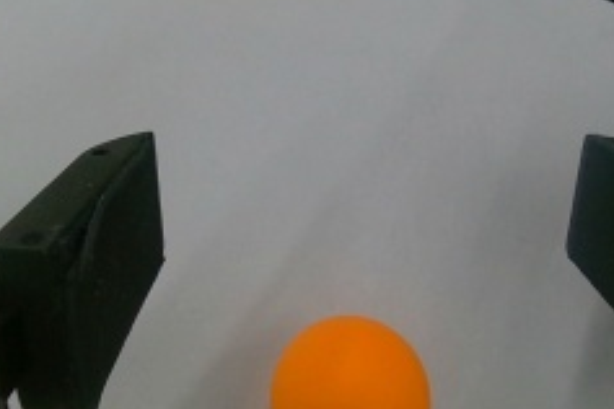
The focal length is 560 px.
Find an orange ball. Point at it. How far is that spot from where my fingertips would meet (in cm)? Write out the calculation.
Where the fingertips would meet: at (358, 170), depth: about 11.2 cm
Orange ball: at (351, 386), depth: about 12.8 cm
Ahead = object depth - fingertip depth = 12.8 - 11.2 = 1.6 cm
Right of the fingertips: about 0.0 cm
Down from the fingertips: about 5.0 cm
Distance = sqrt(ahead^2 + right^2 + down^2) = sqrt(1.6^2 + 0.0^2 + 5.0^2) = 5.2 cm
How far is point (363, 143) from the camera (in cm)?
21.8
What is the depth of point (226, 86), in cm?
22.2
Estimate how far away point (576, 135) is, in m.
0.24
